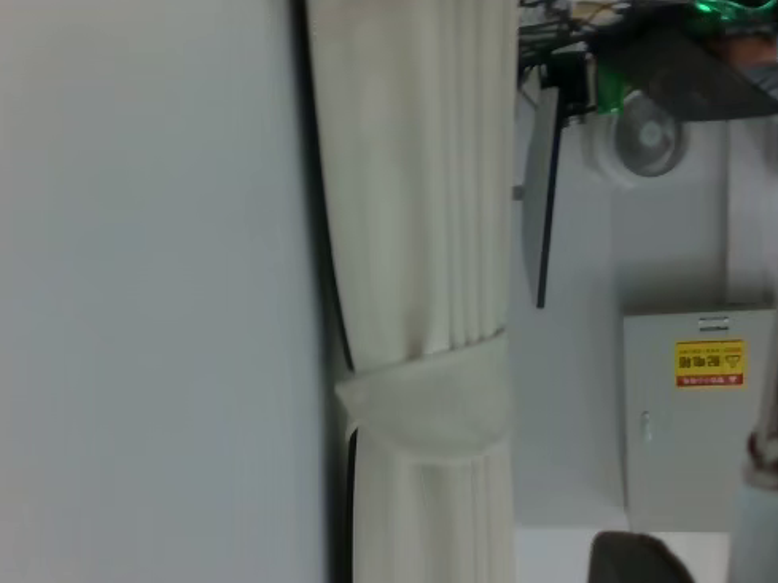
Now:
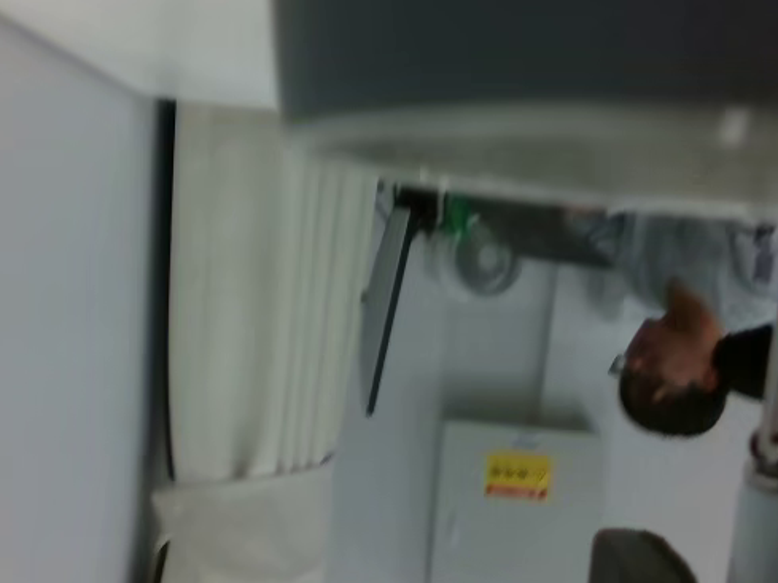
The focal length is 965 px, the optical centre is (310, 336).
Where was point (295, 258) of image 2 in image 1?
[441, 133]
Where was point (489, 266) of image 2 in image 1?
[653, 144]
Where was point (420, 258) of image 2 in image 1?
[576, 149]
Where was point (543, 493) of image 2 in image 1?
[739, 378]
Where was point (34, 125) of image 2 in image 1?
[174, 18]
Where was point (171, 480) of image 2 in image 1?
[350, 371]
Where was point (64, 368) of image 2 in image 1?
[234, 258]
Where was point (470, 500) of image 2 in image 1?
[660, 394]
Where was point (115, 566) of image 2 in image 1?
[308, 452]
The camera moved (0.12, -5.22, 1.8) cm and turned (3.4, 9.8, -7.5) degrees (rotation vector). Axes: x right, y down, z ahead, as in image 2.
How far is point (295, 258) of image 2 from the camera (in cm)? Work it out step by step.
Match in image 1: (441, 133)
Lens distortion: small
With the camera's turn undone = (441, 133) rotated by (-3.4, -9.8, 7.5) degrees = (296, 202)
Disparity in y = 202 - 258 = -56 px
Pixels from centre = 202 - 336 = -134 px
Depth = (focal length * move down - pixels from centre * move ahead) / disparity = (965 * (-5.22) - (-134) * 1.8) / (-56) = (-5037.3 - (-241.2)) / (-56) = -4796.1 / (-56) = 85.6 cm
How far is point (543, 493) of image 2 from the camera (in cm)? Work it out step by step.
Match in image 1: (739, 378)
Lens distortion: small
With the camera's turn undone = (739, 378) rotated by (-3.4, -9.8, 7.5) degrees = (544, 474)
Disparity in y = 474 - 493 = -19 px
Pixels from centre = 474 - 336 = 138 px
Depth = (focal length * move down - pixels from centre * move ahead) / disparity = (965 * (-5.22) - 138 * 1.8) / (-19) = (-5037.3 - 248.4) / (-19) = -5285.7 / (-19) = 278.2 cm
